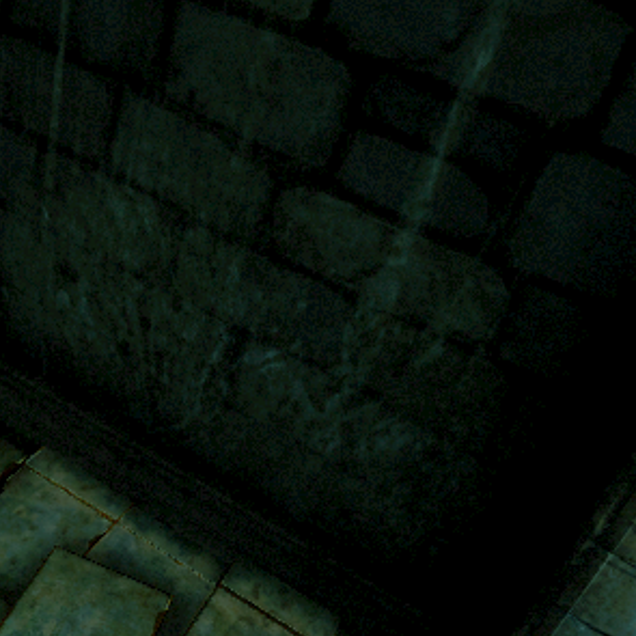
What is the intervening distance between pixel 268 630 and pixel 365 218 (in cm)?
262

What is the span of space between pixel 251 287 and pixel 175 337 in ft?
2.47

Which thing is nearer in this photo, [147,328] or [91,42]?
[91,42]

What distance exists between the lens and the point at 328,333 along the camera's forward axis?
411 cm

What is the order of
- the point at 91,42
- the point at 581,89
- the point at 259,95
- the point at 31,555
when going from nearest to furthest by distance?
the point at 581,89 → the point at 259,95 → the point at 91,42 → the point at 31,555

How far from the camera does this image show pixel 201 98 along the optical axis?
375 cm

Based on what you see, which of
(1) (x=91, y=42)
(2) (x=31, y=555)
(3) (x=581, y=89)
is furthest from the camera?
(2) (x=31, y=555)

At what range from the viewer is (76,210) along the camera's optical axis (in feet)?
14.6

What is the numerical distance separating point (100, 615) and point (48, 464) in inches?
49.2

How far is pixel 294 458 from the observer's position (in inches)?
183

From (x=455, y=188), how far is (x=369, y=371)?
1.24m

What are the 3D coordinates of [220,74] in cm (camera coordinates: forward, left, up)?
(364, 53, 133)

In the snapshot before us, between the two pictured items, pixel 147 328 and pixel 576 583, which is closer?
pixel 576 583

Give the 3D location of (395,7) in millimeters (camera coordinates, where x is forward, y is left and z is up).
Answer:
(3149, -362, 1463)

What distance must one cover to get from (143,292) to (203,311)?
0.46 m

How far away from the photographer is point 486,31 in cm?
305

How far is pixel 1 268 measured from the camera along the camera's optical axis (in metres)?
4.98

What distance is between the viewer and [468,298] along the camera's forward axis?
3.66 m

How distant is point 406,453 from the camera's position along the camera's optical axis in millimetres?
4274

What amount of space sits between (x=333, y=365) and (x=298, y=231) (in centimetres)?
86

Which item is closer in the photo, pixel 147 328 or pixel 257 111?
pixel 257 111

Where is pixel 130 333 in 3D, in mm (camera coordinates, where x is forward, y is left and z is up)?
(4747, 1299, -90)

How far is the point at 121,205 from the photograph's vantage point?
14.1 feet
